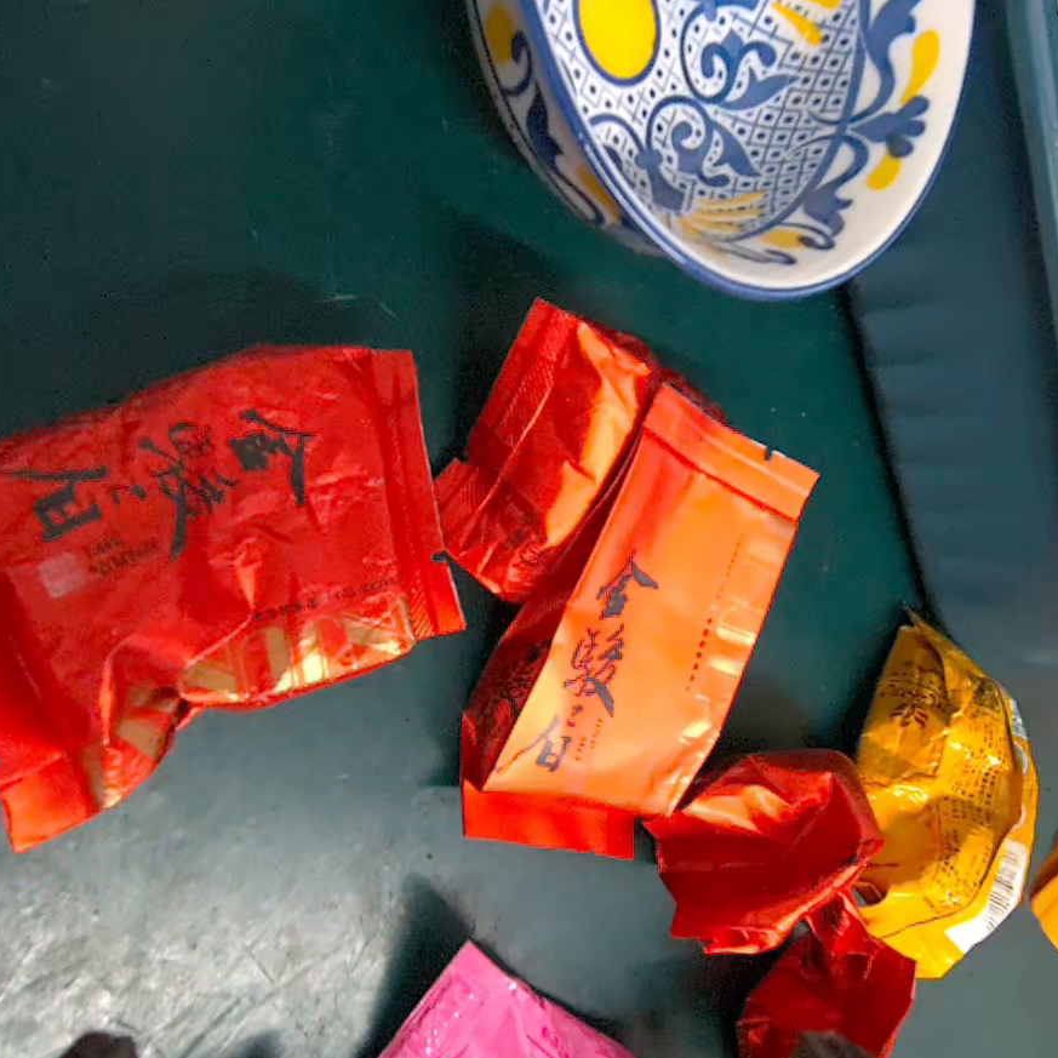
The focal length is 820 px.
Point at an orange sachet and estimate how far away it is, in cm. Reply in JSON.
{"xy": [612, 676], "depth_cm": 17.4}
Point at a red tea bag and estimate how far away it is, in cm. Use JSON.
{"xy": [192, 550], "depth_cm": 13.0}
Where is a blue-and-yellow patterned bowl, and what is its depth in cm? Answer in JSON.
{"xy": [725, 70], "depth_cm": 18.8}
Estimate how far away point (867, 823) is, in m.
0.204
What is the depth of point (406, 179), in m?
0.166
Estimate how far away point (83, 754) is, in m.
0.125
